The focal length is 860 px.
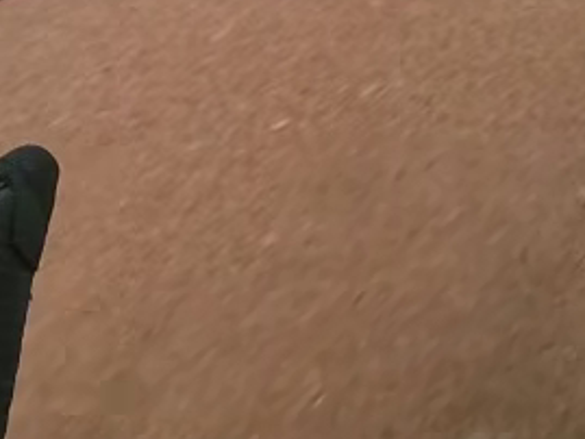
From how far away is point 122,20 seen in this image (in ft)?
0.838

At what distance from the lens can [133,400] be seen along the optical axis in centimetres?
18.4

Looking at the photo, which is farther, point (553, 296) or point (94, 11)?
point (94, 11)

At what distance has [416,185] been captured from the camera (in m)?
0.208

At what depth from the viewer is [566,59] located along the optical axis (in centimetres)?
22.6

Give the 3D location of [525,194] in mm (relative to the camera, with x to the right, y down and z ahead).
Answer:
(55, -6, 203)

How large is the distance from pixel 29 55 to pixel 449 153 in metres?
0.129

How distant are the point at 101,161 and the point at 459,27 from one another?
106 millimetres

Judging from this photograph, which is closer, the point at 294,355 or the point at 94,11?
the point at 294,355

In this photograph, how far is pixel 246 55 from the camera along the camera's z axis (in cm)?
24.0

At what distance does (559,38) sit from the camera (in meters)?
0.231

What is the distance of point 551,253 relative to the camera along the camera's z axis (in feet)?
0.633

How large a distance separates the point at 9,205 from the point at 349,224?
0.121 m

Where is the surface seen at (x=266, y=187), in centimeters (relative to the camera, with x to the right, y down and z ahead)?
(-0.6, -0.8, 21.2)

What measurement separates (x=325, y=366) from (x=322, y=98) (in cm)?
7.6

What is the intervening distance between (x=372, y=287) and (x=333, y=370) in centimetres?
2.1

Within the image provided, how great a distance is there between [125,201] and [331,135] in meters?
0.055

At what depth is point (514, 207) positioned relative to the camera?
0.659 feet

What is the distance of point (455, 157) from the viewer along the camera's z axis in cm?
21.1

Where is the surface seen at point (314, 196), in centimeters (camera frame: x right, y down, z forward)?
(0.5, -0.6, 20.9)

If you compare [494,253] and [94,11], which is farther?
[94,11]
